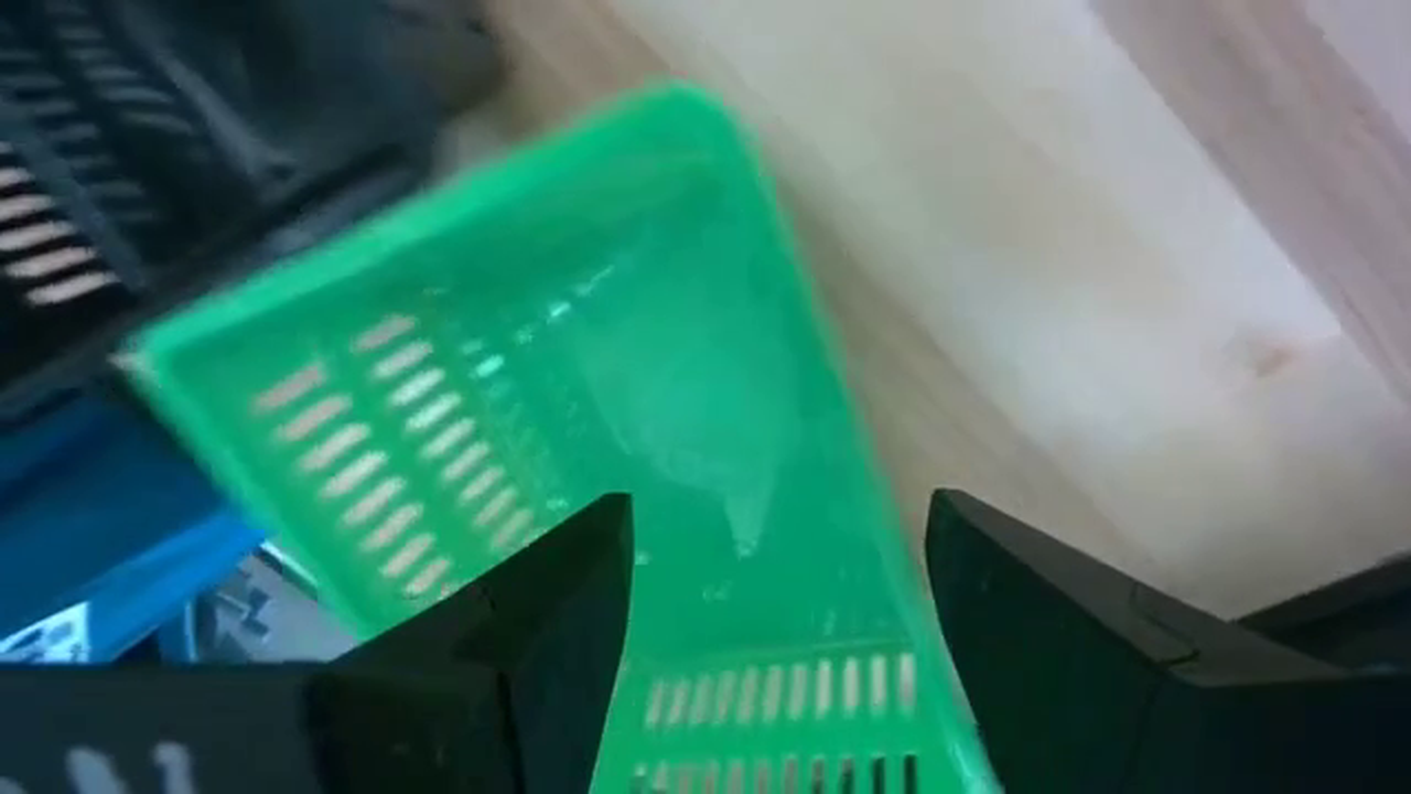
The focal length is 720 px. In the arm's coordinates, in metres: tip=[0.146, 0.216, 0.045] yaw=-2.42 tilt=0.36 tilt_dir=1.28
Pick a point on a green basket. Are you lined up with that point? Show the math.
Green basket: pixel (536, 349)
Spot straight below the gripper: (849, 344)
Error right in the picture ≈ -0.076 m
Error up in the picture ≈ -0.011 m
Picture right, in the arm's axes = (cos(yaw), sin(yaw)) = (cos(-2.42), sin(-2.42)) = (-0.751, -0.661)
Picture up, in the arm's axes = (-sin(yaw), cos(yaw)) = (0.661, -0.751)
Move = error right × picture right + error up × picture up = -0.076 × (-0.751, -0.661) + (-0.011) × (0.661, -0.751) = (0.050, 0.058) m
Goal = tip + move = (0.146, 0.216) + (0.050, 0.058) = (0.196, 0.274) m
Length of the move = √(0.050² + 0.058²) = 0.077 m
Lined up (within 0.02 m)? 0.077 ≥ 0.02, so no
